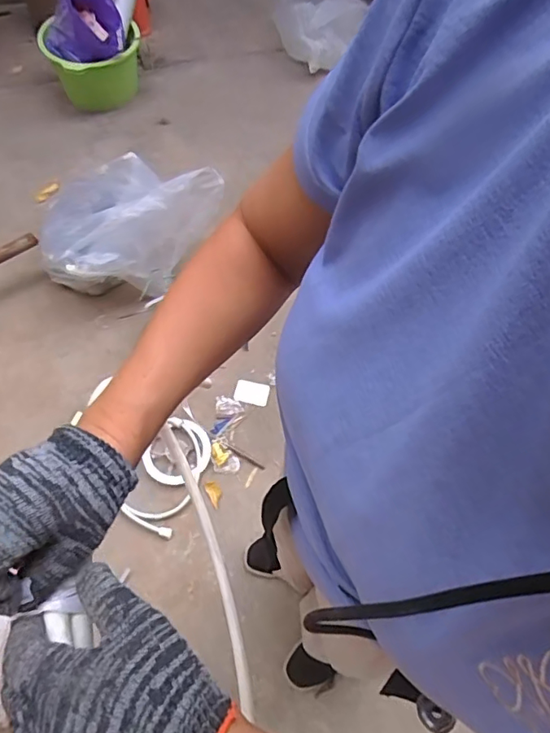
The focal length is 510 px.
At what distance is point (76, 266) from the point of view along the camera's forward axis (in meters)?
1.292

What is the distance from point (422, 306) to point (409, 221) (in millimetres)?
40

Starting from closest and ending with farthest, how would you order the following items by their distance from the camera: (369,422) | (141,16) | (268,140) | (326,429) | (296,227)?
(369,422) < (326,429) < (296,227) < (268,140) < (141,16)

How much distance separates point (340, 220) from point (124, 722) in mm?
277

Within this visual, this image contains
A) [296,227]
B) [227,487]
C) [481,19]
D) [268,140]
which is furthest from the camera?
[268,140]

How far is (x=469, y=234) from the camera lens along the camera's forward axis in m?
0.194

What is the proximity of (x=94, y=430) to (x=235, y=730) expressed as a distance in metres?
0.192

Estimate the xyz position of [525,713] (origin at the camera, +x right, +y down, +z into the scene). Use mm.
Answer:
(95, 132, 198)

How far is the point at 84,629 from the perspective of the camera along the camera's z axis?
0.327 m

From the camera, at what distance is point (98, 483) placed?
1.049ft

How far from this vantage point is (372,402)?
245mm

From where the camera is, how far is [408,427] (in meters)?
0.223

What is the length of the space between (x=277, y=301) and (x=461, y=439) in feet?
0.790

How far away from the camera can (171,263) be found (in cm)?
145.5

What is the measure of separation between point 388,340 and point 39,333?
53.50 inches

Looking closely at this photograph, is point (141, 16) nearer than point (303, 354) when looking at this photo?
No

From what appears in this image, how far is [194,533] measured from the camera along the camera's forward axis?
122.4 centimetres

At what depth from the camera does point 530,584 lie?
0.157 m

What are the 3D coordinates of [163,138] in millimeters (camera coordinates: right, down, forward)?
(-408, -838, 1877)

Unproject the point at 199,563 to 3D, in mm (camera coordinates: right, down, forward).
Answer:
(-174, 456, 1197)

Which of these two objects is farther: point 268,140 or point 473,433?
point 268,140

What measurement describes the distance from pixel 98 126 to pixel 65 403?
111.5 cm

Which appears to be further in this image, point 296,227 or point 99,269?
point 99,269
